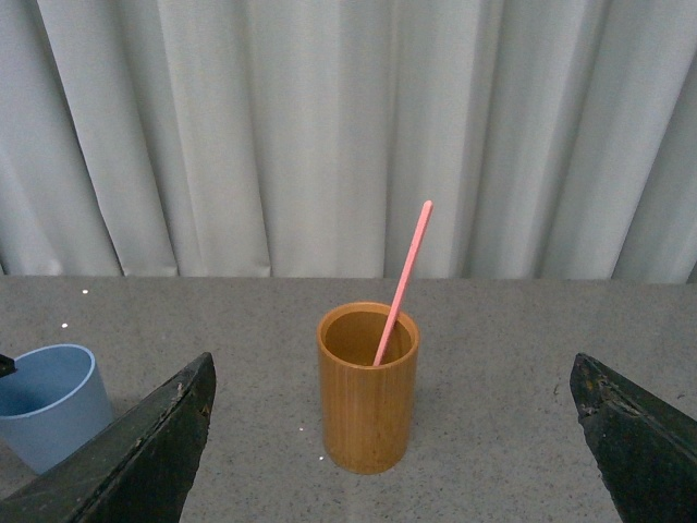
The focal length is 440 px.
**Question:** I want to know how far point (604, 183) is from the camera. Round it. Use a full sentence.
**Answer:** The distance between the lens and point (604, 183) is 61 centimetres.

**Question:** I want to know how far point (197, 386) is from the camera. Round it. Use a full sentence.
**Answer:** The distance between the lens and point (197, 386) is 9 centimetres.

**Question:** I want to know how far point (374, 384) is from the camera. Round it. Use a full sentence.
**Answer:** The distance between the lens and point (374, 384) is 32 centimetres.

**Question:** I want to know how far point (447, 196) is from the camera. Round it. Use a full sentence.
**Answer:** The distance between the lens and point (447, 196) is 60 centimetres.

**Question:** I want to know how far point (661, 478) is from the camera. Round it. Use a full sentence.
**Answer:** The distance between the lens and point (661, 478) is 7 centimetres.

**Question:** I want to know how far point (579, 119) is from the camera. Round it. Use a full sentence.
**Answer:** The distance between the lens and point (579, 119) is 60 centimetres.

